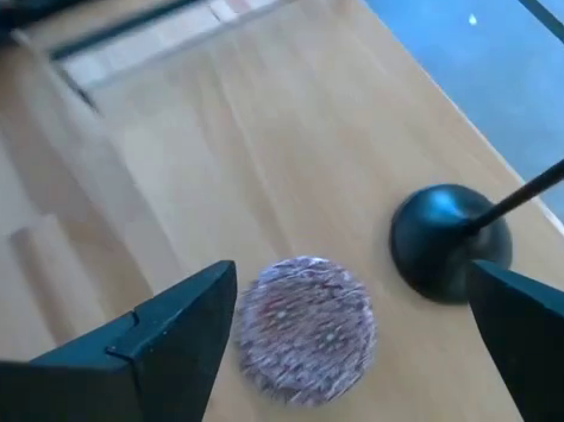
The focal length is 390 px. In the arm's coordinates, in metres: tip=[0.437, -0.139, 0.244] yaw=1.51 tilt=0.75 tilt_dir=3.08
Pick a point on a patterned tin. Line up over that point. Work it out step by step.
Patterned tin: at (305, 315)
Going straight down, the gripper lands at: (346, 305)
Offset right in the image ≈ -0.018 m
Offset up in the image ≈ -0.004 m
Image right, in the arm's axes = (cos(yaw), sin(yaw)) = (cos(1.51), sin(1.51)) = (0.061, 0.998)
Image up, in the arm's axes = (-sin(yaw), cos(yaw)) = (-0.998, 0.061)
Move = offset right × image right + offset up × image up = -0.018 × (0.061, 0.998) + (-0.004) × (-0.998, 0.061) = (0.003, -0.018) m
Goal = tip + move = (0.437, -0.139) + (0.003, -0.018) = (0.440, -0.157) m
Distance to move = √(0.003² + (-0.018)²) = 0.018 m
Lined up before the move (within 0.02 m)? 0.018 < 0.02, so yes
